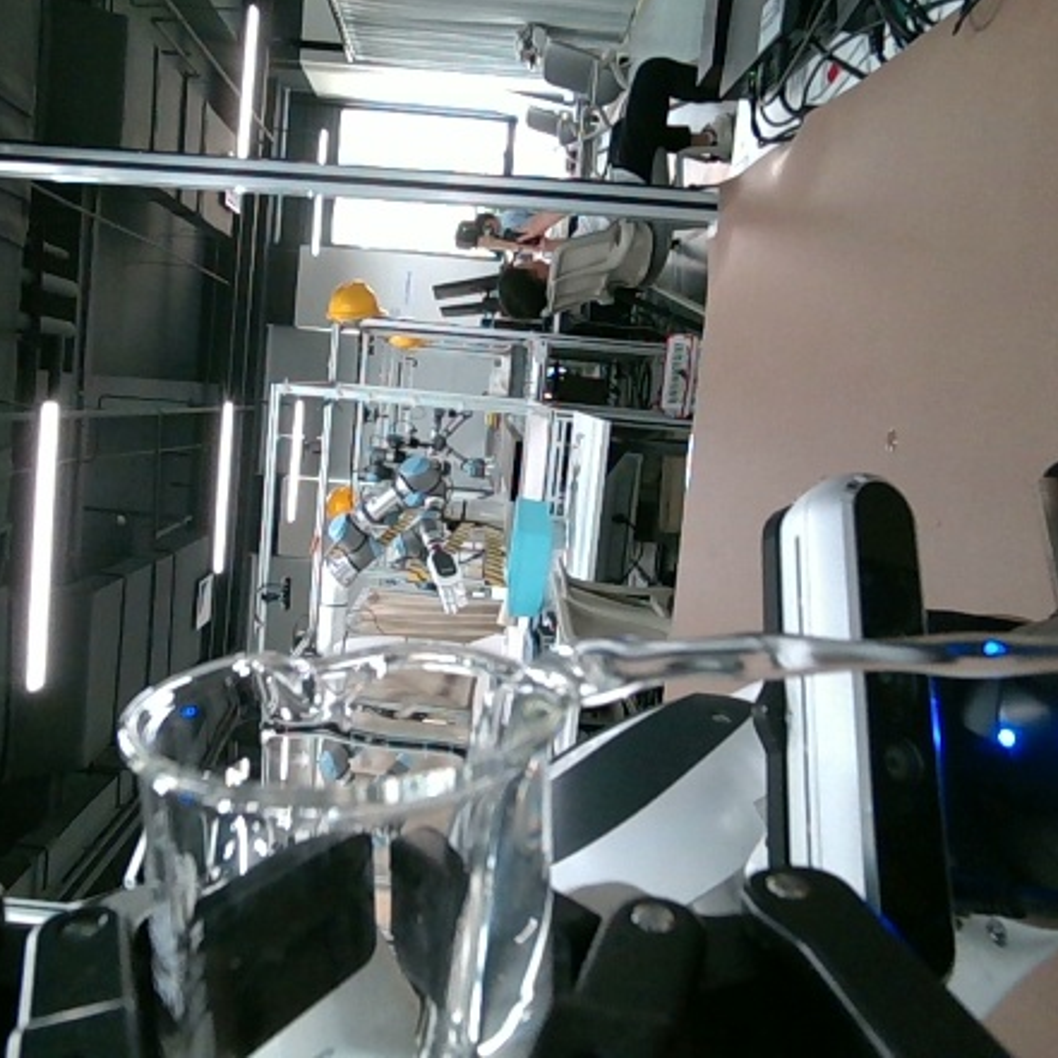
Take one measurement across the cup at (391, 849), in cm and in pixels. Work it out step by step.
Actual span ≈ 4.2 cm
Endpoints: (146, 852), (549, 848)
Span in the image = √((549 - 146)² + (852 - 848)²) = 403 px
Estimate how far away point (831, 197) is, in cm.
88.5
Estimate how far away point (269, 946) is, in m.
0.089
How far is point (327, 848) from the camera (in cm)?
8.9
